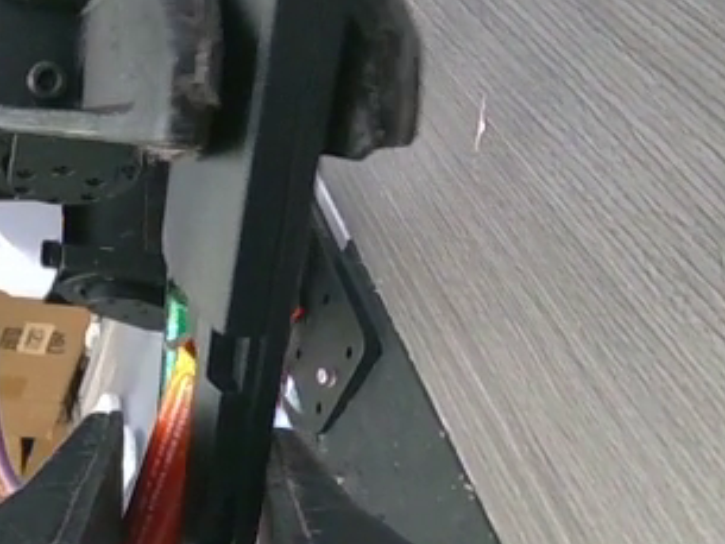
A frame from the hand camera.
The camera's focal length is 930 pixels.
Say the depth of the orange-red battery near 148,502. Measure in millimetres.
The orange-red battery near 148,502 sits about 130 mm away.

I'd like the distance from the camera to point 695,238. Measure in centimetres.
I'd say 29.9 cm.

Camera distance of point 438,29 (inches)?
Maybe 17.3 in.

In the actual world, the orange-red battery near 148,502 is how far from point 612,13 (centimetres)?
Roughly 27.1 cm.

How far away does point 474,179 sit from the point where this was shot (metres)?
Somewhere near 0.402 m.

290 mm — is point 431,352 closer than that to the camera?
No.

